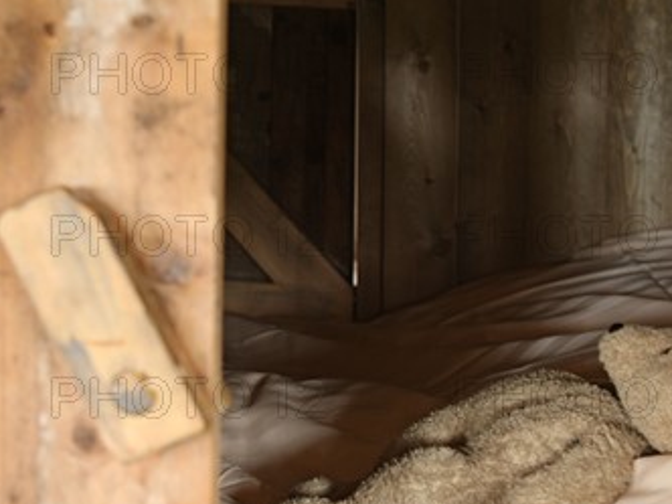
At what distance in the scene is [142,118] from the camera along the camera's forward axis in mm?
1279

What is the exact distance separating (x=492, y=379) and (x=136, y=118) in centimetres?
160

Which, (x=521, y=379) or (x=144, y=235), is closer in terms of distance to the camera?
(x=144, y=235)

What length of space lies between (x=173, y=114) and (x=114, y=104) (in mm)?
59

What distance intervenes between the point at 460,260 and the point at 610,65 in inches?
29.6

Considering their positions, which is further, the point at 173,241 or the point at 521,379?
the point at 521,379

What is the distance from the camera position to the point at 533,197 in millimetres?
4112

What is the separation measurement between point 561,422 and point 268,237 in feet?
7.59

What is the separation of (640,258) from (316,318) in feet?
3.33

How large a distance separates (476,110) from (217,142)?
290 cm

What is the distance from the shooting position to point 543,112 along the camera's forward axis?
410 centimetres

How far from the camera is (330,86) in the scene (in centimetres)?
420

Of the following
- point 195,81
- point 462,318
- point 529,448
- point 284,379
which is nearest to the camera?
point 195,81

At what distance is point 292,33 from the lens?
421cm

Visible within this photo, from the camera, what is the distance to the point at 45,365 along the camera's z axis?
1278mm

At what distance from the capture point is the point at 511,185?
4.12 meters

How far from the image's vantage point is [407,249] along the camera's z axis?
4124 mm

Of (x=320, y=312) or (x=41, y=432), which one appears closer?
(x=41, y=432)

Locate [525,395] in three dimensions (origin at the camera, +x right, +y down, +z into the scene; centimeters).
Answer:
(29, 22, 202)

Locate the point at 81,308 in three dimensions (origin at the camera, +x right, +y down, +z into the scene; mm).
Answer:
(-247, 55, 1245)

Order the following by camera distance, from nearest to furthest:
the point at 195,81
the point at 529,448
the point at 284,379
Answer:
1. the point at 195,81
2. the point at 529,448
3. the point at 284,379

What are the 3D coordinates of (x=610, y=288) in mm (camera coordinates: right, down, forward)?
(721, 97, 3461)

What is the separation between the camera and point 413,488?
183cm
